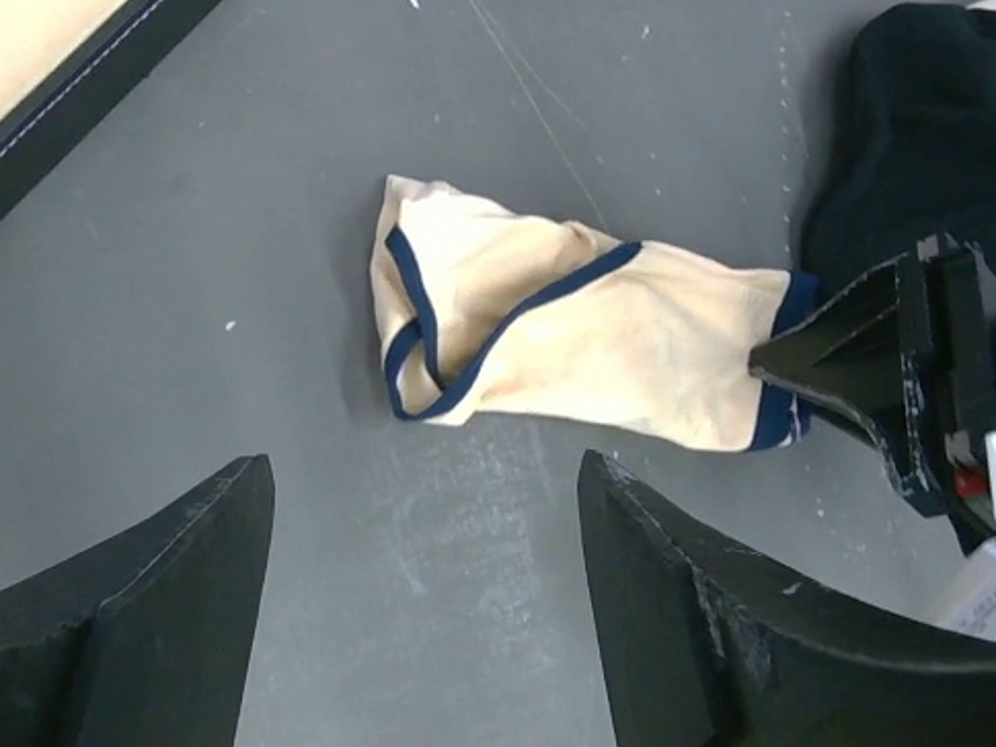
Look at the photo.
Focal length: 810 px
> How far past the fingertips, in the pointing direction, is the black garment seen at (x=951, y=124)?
25.4 cm
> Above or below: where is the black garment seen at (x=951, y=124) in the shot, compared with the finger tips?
above
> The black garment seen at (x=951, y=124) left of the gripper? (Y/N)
N
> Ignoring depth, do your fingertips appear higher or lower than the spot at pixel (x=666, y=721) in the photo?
higher
